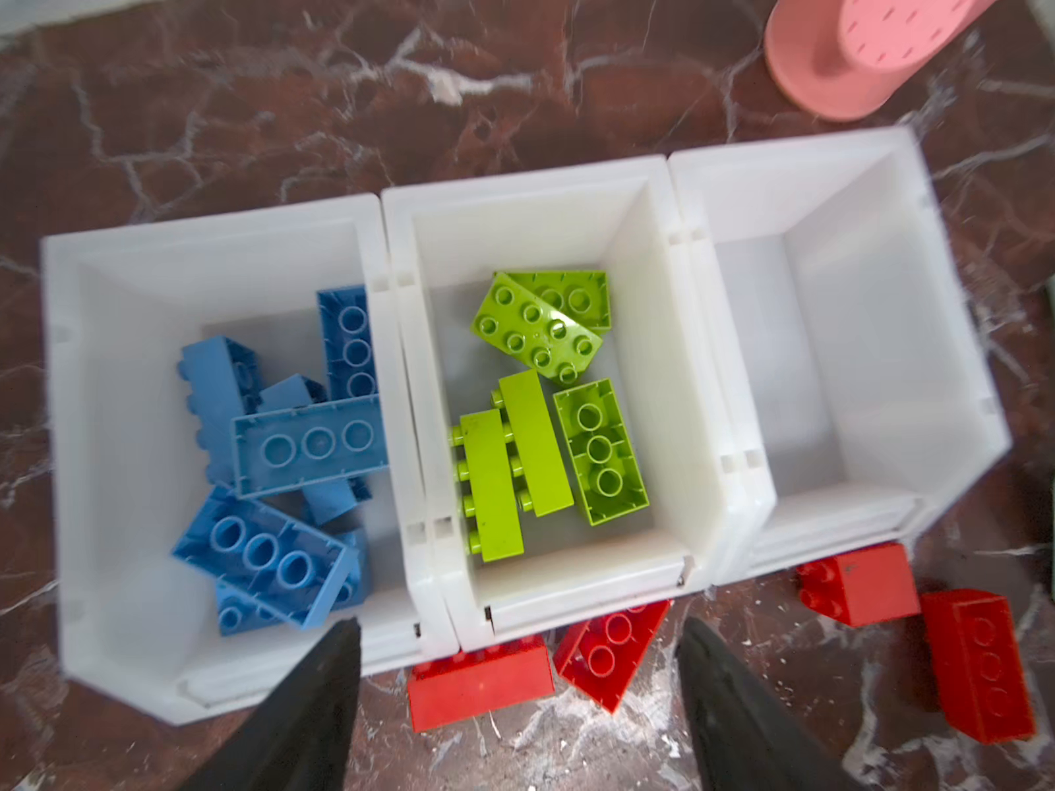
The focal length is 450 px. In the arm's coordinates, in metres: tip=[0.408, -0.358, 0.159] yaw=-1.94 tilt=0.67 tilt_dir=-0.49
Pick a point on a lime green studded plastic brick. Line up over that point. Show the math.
Lime green studded plastic brick: pixel (611, 487)
Spot straight below the gripper: (490, 565)
Gap right in the picture ≈ 0.062 m
Gap up in the picture ≈ 0.031 m
Picture right, in the arm's axes = (cos(yaw), sin(yaw)) = (cos(-1.94), sin(-1.94)) = (-0.361, -0.933)
Picture up, in the arm's axes = (-sin(yaw), cos(yaw)) = (0.933, -0.361)
Move = gap right × picture right + gap up × picture up = 0.062 × (-0.361, -0.933) + 0.031 × (0.933, -0.361) = (0.007, -0.069) m
Target = tip + move = (0.408, -0.358) + (0.007, -0.069) = (0.415, -0.427) m
Length of the move = √(0.007² + (-0.069)²) = 0.069 m
Lined up already (within 0.02 m)? 0.069 ≥ 0.02, so no
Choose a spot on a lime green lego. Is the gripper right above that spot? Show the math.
Lime green lego: pixel (519, 397)
Spot straight below the gripper: (490, 565)
Gap right in the picture ≈ 0.013 m
Gap up in the picture ≈ 0.072 m
Picture right, in the arm's axes = (cos(yaw), sin(yaw)) = (cos(-1.94), sin(-1.94)) = (-0.361, -0.933)
Picture up, in the arm's axes = (-sin(yaw), cos(yaw)) = (0.933, -0.361)
Move = gap right × picture right + gap up × picture up = 0.013 × (-0.361, -0.933) + 0.072 × (0.933, -0.361) = (0.062, -0.038) m
Target = tip + move = (0.408, -0.358) + (0.062, -0.038) = (0.470, -0.396) m
Length of the move = √(0.062² + (-0.038)²) = 0.073 m
Lined up (within 0.02 m)? 0.073 ≥ 0.02, so no
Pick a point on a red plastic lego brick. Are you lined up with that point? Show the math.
Red plastic lego brick: pixel (972, 641)
Spot straight below the gripper: (490, 565)
Gap right in the picture ≈ 0.253 m
Gap up in the picture ≈ -0.042 m
Picture right, in the arm's axes = (cos(yaw), sin(yaw)) = (cos(-1.94), sin(-1.94)) = (-0.361, -0.933)
Picture up, in the arm's axes = (-sin(yaw), cos(yaw)) = (0.933, -0.361)
Move = gap right × picture right + gap up × picture up = 0.253 × (-0.361, -0.933) + (-0.042) × (0.933, -0.361) = (-0.131, -0.221) m
Target = tip + move = (0.408, -0.358) + (-0.131, -0.221) = (0.277, -0.579) m
Length of the move = √((-0.131)² + (-0.221)²) = 0.257 m
Lined up (within 0.02 m)? 0.257 ≥ 0.02, so no
